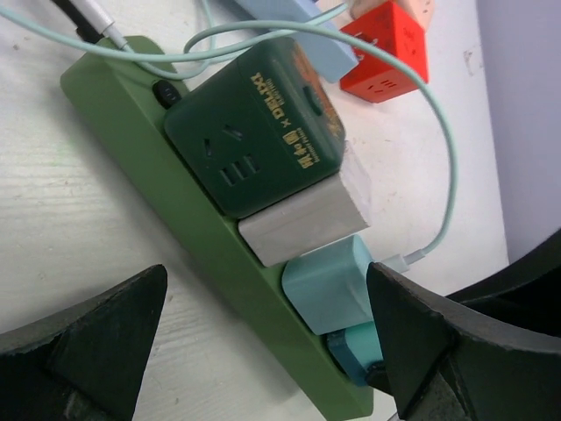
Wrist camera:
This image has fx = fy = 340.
Which direction, left or right from the camera's perspective, does the red cube socket travel if someone pushes it directly away from the dark green cube adapter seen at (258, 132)? -> right
After a 90-degree counterclockwise rotation of the image, is the dark green cube adapter positioned above or below the red cube socket? -> below
Sorting objects by depth in ascending order, with depth measured from the camera, which comes first, the dark green cube adapter or the light blue power strip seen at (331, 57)? -> the dark green cube adapter
Quick one, camera's view: which side of the light blue power strip is farther from the gripper, right or left? -> right
If the only one of the light blue power strip and the dark green cube adapter left unmoved is the one nearest the lens, is the dark green cube adapter left unmoved? -> yes
